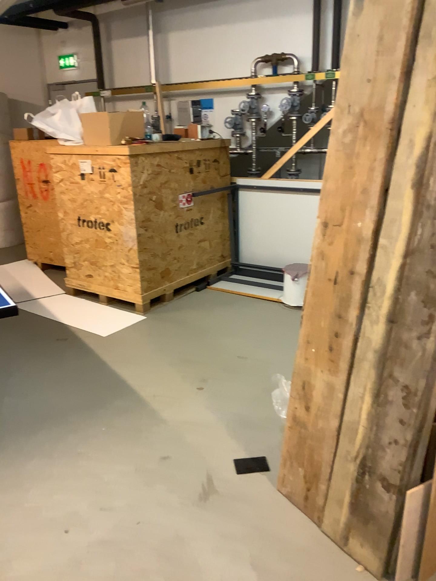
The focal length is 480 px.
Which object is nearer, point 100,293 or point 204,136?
point 100,293

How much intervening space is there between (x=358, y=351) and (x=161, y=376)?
1.67 metres

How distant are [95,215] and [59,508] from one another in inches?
104

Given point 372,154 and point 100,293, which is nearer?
point 372,154

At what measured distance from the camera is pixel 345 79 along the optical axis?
1723mm

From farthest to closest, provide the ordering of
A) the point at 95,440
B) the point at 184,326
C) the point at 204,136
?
1. the point at 204,136
2. the point at 184,326
3. the point at 95,440

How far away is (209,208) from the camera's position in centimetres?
473

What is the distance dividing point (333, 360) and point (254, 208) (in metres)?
3.28

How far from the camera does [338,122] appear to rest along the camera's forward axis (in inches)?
67.8

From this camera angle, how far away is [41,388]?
2.97 metres

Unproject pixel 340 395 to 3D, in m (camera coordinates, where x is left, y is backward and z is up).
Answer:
(-0.45, -1.77, -0.41)

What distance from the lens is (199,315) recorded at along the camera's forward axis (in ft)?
13.2

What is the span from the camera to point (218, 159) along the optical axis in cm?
472

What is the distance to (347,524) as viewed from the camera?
5.80ft

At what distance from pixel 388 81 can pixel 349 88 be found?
18 cm

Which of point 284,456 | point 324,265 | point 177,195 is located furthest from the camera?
point 177,195

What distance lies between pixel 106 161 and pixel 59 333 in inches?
56.0

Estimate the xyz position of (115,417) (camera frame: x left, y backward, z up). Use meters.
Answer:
(0.56, -2.65, -0.73)

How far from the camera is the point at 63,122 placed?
13.3 feet

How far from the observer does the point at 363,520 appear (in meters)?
1.71

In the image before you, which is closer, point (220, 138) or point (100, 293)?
point (100, 293)

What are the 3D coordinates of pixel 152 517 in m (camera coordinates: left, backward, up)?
(0.26, -1.96, -0.95)

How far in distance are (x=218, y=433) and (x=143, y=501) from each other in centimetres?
57
